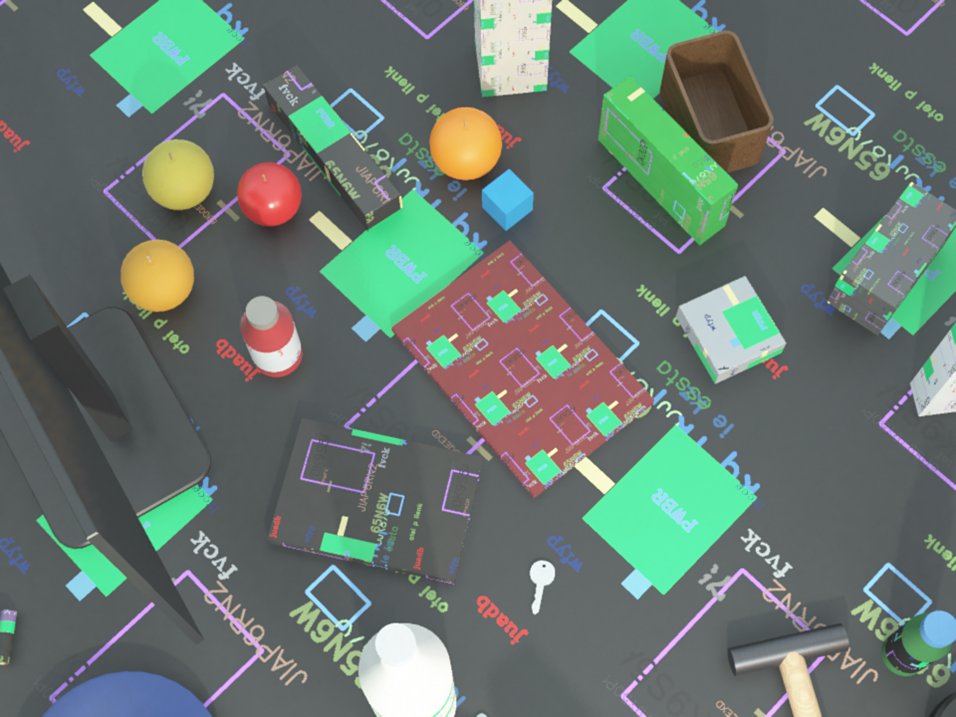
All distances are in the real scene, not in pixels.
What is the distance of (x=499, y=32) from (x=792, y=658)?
0.690m

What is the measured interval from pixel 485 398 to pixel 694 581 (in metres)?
0.275

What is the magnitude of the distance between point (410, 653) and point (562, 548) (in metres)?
0.363

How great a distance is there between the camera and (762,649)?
4.462 feet

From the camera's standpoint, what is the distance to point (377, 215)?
1.535 meters

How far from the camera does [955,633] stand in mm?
1264

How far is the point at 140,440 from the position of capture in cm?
146.1

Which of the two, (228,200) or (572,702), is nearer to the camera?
(572,702)

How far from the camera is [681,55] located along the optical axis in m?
1.568

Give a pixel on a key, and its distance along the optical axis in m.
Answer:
[541,581], 1.410 m

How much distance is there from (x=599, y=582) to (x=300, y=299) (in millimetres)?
429

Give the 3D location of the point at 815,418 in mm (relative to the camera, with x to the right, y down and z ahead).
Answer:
(341, 61, 1471)

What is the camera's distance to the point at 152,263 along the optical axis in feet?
4.818

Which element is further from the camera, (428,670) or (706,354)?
(706,354)

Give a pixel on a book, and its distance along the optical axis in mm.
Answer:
[376, 501], 1429 mm

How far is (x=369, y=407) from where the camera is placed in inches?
58.32

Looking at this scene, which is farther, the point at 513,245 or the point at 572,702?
the point at 513,245

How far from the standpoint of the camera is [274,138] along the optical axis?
5.244 feet

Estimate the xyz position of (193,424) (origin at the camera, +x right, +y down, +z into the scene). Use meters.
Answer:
(-0.289, 0.067, 1.477)
